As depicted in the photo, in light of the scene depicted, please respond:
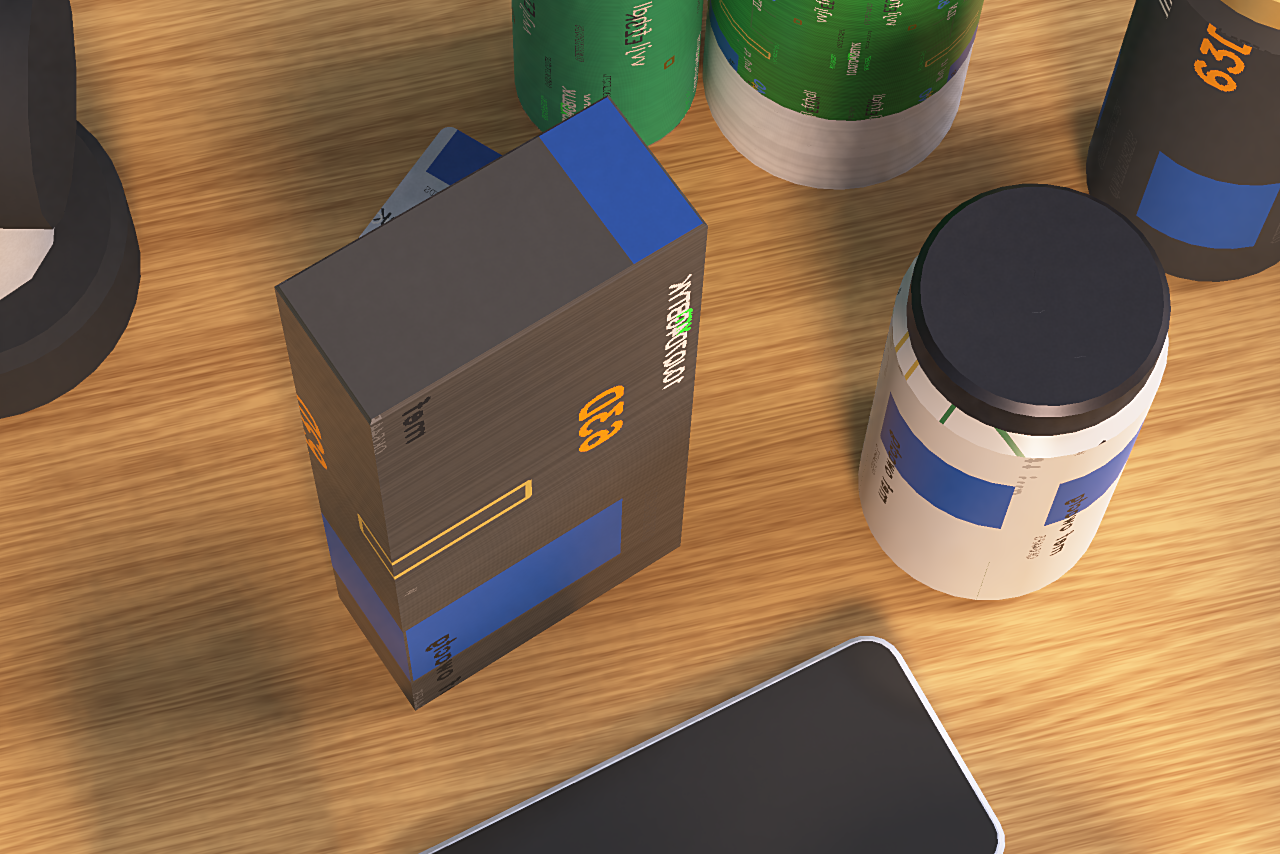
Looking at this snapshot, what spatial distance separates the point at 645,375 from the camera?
69.5cm

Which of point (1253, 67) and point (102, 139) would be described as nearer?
point (1253, 67)

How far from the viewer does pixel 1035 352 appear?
70.6cm

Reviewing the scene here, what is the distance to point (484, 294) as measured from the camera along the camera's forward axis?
2.085 feet

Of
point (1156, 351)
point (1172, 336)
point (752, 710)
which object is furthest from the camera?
point (1172, 336)

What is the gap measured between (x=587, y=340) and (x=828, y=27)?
0.164 m

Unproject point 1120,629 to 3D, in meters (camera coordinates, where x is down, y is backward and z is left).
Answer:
(0.055, -0.810, -0.129)

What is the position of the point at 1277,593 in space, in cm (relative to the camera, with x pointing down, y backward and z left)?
(4.5, -81.5, -17.3)

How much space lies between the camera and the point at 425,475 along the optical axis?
0.665m

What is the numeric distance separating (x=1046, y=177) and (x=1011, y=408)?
0.179m

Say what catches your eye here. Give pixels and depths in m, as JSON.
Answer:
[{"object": "box", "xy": [502, 396], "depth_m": 0.654}]

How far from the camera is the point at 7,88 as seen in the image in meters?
0.714

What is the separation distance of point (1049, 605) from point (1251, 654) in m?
0.055

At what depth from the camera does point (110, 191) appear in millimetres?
819

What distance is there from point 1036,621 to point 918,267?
137mm

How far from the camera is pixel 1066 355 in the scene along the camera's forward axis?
2.316 feet

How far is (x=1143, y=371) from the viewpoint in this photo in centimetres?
70.6

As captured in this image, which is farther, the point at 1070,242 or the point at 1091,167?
the point at 1091,167
